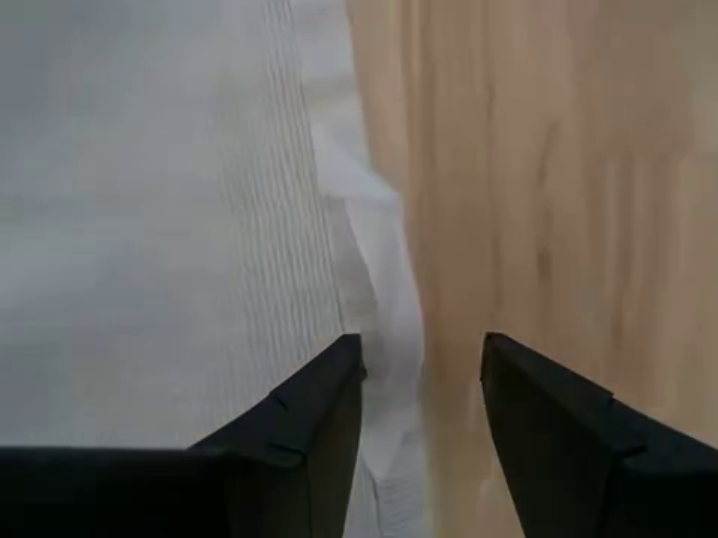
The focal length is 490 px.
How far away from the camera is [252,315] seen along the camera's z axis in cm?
11.9

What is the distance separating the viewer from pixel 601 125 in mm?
127

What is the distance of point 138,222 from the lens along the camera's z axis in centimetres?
12.0

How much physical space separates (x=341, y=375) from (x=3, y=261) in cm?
9.3

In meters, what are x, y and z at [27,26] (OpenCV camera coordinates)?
(-0.082, -0.060, 0.121)

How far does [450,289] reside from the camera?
0.397 ft

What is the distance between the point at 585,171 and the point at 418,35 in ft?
0.18

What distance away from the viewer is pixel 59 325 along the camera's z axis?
11.8 centimetres

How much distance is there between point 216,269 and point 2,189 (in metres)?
0.06

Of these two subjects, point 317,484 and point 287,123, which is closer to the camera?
point 317,484

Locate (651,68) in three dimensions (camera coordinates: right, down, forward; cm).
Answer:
(7.9, -5.4, 12.9)

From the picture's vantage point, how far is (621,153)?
0.13 metres

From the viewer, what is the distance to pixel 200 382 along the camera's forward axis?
0.388 ft

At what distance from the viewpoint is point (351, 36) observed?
0.12 meters

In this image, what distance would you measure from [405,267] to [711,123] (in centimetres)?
9.3

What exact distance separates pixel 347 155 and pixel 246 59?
0.116 feet

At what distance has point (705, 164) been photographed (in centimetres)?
12.8

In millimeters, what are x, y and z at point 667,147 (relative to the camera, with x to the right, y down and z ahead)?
(82, -32, 128)

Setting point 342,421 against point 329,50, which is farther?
point 329,50

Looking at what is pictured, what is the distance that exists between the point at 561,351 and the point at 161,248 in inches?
4.07
